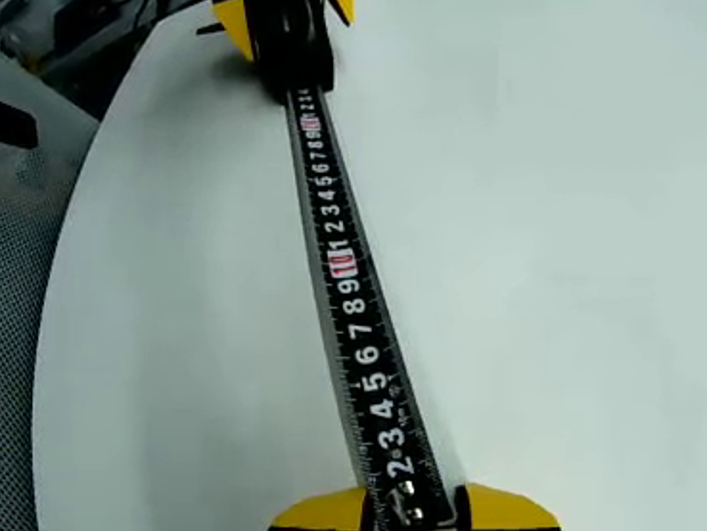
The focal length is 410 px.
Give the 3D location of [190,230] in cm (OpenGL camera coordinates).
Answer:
(-8.8, 1.9, -20.6)

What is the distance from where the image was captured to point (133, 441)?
150 mm

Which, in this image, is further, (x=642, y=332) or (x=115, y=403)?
(x=115, y=403)

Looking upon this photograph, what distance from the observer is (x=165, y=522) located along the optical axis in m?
0.129

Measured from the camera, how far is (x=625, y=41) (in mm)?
253

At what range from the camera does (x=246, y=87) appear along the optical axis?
27.6cm

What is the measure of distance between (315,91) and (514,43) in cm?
15.5

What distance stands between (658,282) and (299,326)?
0.158 m

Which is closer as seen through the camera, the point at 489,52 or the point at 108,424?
the point at 108,424

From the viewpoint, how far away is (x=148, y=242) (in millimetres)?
209

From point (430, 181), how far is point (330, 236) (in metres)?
0.057

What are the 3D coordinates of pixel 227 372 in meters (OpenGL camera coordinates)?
(-0.053, -0.043, -0.159)

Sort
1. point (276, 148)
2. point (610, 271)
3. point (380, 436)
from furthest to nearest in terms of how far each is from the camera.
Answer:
point (276, 148) → point (610, 271) → point (380, 436)

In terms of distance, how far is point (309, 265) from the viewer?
0.179 meters

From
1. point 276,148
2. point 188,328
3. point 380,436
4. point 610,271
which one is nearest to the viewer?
point 380,436

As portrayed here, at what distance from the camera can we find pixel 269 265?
183 millimetres

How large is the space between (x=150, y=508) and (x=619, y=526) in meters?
0.184

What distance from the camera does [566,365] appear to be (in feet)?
0.442

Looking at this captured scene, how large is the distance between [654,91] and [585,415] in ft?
0.792

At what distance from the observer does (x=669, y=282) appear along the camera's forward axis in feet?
0.465

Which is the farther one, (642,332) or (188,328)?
(188,328)

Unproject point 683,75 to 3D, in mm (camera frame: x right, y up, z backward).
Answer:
(258, 164, -223)
